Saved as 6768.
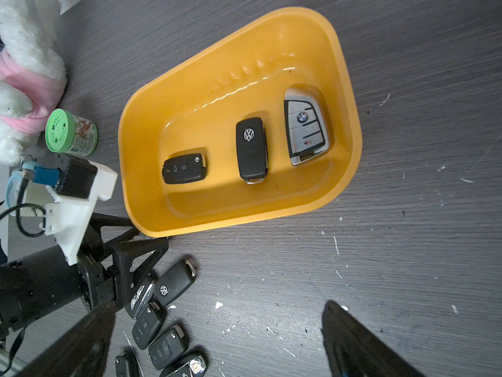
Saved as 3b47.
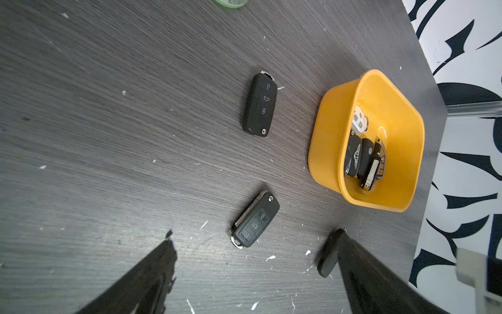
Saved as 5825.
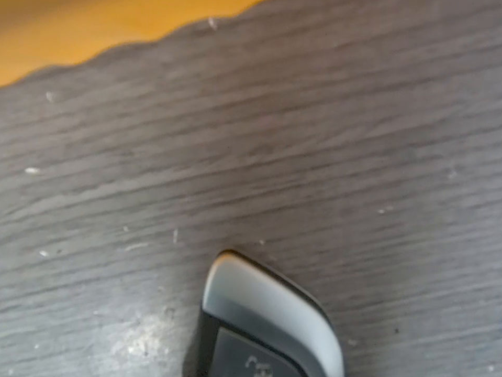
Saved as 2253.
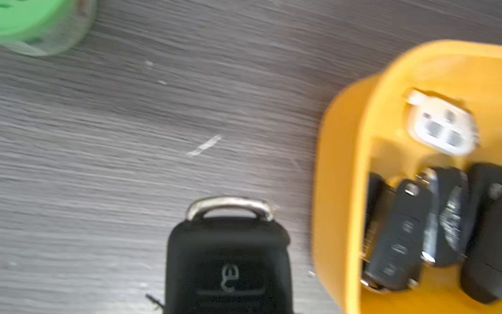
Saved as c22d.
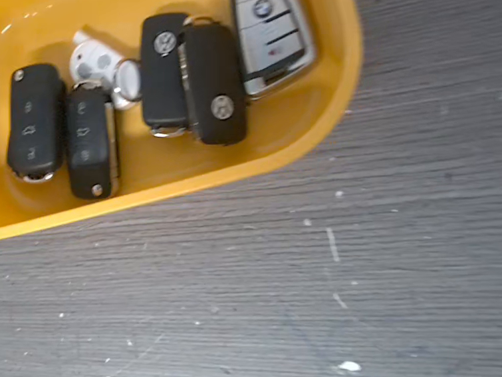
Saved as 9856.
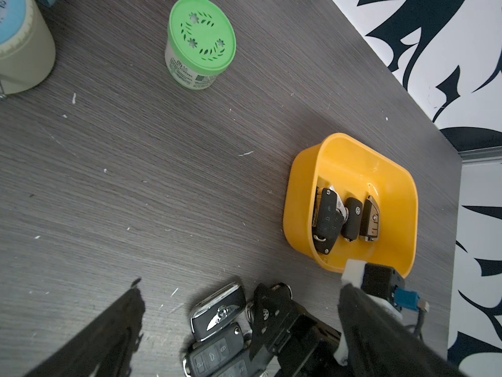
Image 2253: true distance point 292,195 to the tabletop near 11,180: 0.17m
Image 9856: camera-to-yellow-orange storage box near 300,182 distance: 0.28m
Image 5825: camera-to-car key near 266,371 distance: 0.08m
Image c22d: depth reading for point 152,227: 0.27m
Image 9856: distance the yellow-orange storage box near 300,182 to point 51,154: 0.26m
